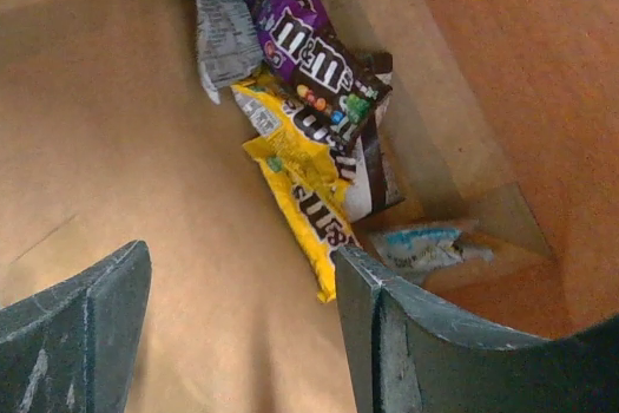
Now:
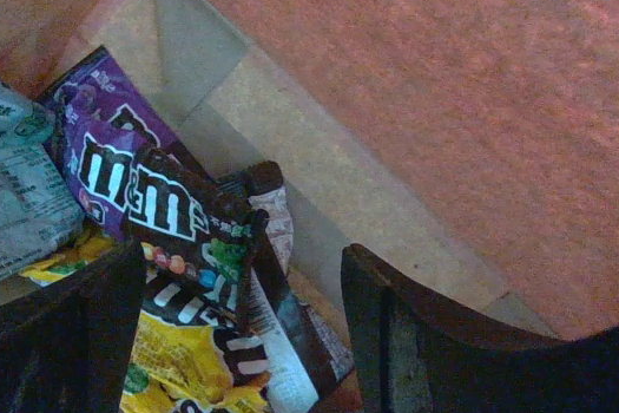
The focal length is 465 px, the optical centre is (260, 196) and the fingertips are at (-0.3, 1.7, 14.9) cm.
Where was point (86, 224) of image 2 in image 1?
[262, 64]
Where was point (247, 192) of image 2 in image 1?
[374, 71]
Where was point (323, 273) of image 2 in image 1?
[396, 139]
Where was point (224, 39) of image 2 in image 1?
out of view
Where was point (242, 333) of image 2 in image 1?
[346, 154]
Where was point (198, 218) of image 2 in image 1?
[345, 80]
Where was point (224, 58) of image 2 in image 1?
out of view
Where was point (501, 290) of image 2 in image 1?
[509, 179]
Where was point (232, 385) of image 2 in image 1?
[338, 177]
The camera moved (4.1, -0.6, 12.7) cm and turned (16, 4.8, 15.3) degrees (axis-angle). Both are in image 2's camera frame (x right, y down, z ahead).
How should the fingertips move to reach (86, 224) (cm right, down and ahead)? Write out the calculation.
Same point in image 1: (262, 64)
Lens distortion: small
Without the rotation = (262, 64) rotated by (-16, -4.8, -15.3) degrees = (207, 205)
Shift in x = 207 − 86 = 121 px
Pixels from centre = 207 − 260 = -53 px
Depth = (focal length × move right − pixels from centre × move ahead) ÷ shift = (465 × 4.1 − (-53) × 12.7) ÷ 121 = (1906.5 − (-673.1)) ÷ 121 = 2579.6 ÷ 121 = 21.3 cm
Right of the camera = (x − centre x) × depth ÷ focal length = (86 − 260) × 21.3 ÷ 465 = -8.0 cm
Down from the camera = (y − centre y) × depth ÷ focal length = (224 − 196) × 21.3 ÷ 465 = 1.3 cm
From the fingertips = (right, down, depth) − fingertips = (-8.0, 1.3, 21.3) − (-0.3, 1.7, 14.9) = (-7.7, -0.4, 6.4) cm
Would closing now pinch that exact spot? no
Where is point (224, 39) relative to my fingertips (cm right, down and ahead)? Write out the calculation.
Same point in image 1: out of view, so can't triangulate
Depth by eye ≈ 23.0 cm
Right of the camera = (x − centre x) × depth ÷ focal length = (224 − 260) × 23.0 ÷ 465 = -1.8 cm
Down from the camera = (y − centre y) × depth ÷ focal length = (39 − 196) × 23.0 ÷ 465 = -7.8 cm
From the fingertips = (right, down, depth) − fingertips = (-1.8, -7.8, 23.0) − (-0.3, 1.7, 14.9) = (-1.5, -9.5, 8.1) cm
Would closing now pinch that exact spot? no
